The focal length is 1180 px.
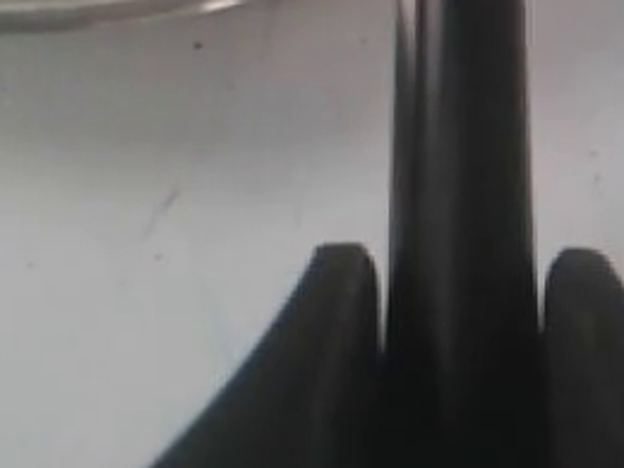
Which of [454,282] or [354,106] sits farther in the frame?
[354,106]

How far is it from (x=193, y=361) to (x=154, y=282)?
13 millimetres

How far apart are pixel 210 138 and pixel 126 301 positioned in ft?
0.089

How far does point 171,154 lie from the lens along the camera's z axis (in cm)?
18.4

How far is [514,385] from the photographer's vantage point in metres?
0.115

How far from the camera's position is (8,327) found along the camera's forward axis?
0.188 meters

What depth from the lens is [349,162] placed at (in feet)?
0.593

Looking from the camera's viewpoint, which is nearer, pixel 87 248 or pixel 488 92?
pixel 488 92

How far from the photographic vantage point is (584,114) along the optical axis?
17.6 centimetres

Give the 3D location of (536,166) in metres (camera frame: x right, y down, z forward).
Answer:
(0.034, -0.010, 0.177)

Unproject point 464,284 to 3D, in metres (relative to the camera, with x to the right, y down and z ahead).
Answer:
(0.015, 0.005, 0.117)

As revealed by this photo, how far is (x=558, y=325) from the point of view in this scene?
0.349ft

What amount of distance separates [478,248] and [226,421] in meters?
0.037

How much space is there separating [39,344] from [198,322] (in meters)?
0.024

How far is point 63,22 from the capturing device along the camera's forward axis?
0.182 metres

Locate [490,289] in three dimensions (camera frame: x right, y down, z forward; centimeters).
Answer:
(1.8, 0.6, 11.7)

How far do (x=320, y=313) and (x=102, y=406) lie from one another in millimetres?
88

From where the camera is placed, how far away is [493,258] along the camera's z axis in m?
0.118

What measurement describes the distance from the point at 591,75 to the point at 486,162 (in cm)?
6.3

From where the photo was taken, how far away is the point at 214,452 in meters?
0.087
